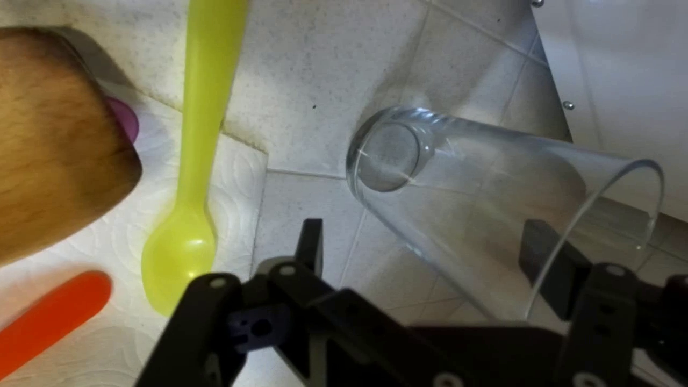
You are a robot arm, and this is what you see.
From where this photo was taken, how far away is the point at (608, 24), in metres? 0.222 metres
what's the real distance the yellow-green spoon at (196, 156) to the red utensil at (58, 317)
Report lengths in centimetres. 8.8 centimetres
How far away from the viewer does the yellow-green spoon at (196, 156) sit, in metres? 0.173 metres
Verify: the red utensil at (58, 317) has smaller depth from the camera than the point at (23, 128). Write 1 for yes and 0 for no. 0
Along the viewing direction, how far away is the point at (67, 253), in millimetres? 167 millimetres
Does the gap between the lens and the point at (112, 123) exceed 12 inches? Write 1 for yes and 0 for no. 0
